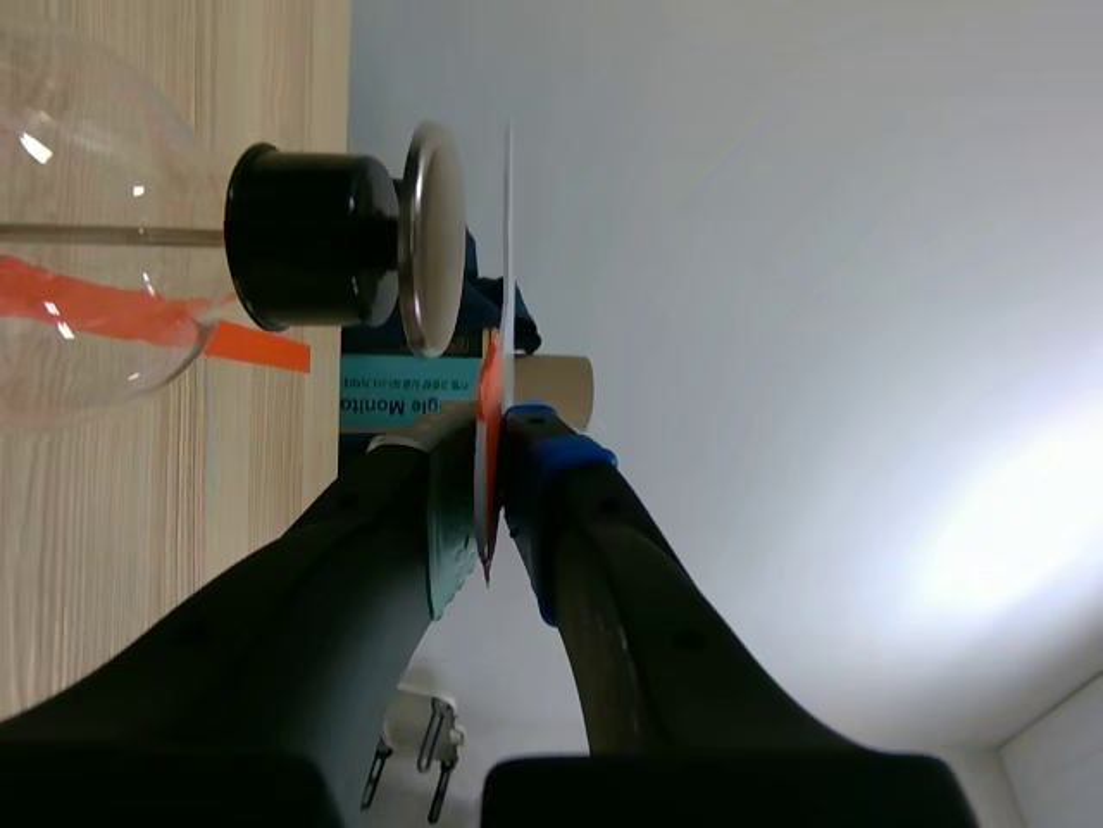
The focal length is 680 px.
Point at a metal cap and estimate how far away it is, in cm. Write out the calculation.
Location: (431, 206)
Endpoints: (431, 123), (431, 356)
Apparent size = 356 - 123 = 233 px
Real size ~ 4.8 cm
Distance from the camera = focal length * real size / apparent size = 680 * 4.8 / 233 = 14.0 cm
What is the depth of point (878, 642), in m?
1.911
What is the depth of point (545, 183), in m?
1.047
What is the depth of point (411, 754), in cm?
228.2
